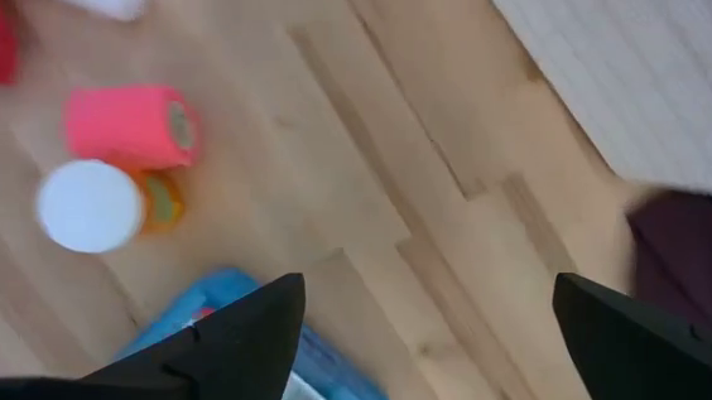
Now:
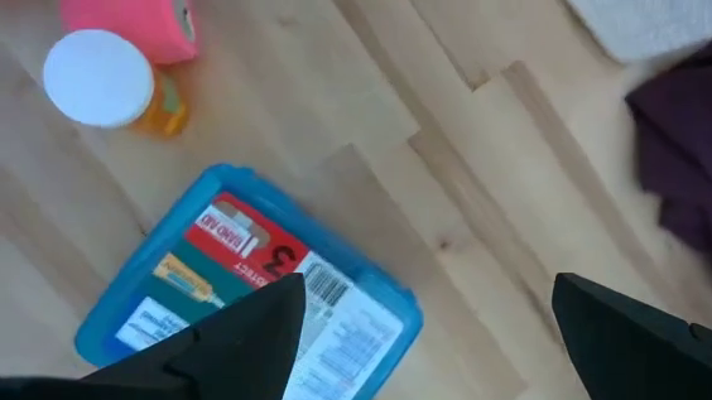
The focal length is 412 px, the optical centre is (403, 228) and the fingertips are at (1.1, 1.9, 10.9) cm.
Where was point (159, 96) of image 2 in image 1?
[150, 212]
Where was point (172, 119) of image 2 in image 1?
[165, 222]
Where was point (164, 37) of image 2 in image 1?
[159, 148]
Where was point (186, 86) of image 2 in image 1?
[181, 183]
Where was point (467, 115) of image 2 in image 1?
[460, 224]
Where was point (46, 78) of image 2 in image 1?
[43, 211]
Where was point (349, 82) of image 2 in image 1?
[343, 186]
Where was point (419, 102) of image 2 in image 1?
[411, 209]
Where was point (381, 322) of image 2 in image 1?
out of view
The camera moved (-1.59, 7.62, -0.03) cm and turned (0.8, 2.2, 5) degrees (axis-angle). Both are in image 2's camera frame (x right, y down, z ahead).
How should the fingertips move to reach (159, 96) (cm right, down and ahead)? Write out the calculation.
Same point in image 1: (150, 212)
Lens distortion: small
Without the rotation = (150, 212) rotated by (-0.8, -2.2, -5) degrees = (128, 241)
Disparity in y = 241 - 96 = 145 px
Pixels from centre = 241 - 228 = 13 px
Depth = (focal length * move down - pixels from centre * move ahead) / disparity = (412 * 7.62 - 13 * (-0.03)) / 145 = (3139.44 - (-0.39)) / 145 = 3139.83 / 145 = 21.7 cm
Right of the camera ~ -13.0 cm
Down from the camera ~ -7.1 cm
Offset = (right, down, depth) - fingertips = (-13.0, -7.1, 21.7) - (1.1, 1.9, 10.9) = (-14.1, -9.0, 10.8) cm
Between the fingers? no
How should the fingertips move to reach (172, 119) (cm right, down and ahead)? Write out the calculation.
Same point in image 1: (165, 222)
Lens distortion: small
Without the rotation = (165, 222) rotated by (-0.8, -2.2, -5) degrees = (144, 250)
Disparity in y = 250 - 119 = 131 px
Pixels from centre = 250 - 228 = 22 px
Depth = (focal length * move down - pixels from centre * move ahead) / disparity = (412 * 7.62 - 22 * (-0.03)) / 131 = (3139.44 - (-0.66)) / 131 = 3140.1 / 131 = 24.0 cm
Right of the camera ~ -13.6 cm
Down from the camera ~ -6.4 cm
Offset = (right, down, depth) - fingertips = (-13.6, -6.4, 24.0) - (1.1, 1.9, 10.9) = (-14.7, -8.3, 13.1) cm
Between the fingers? no
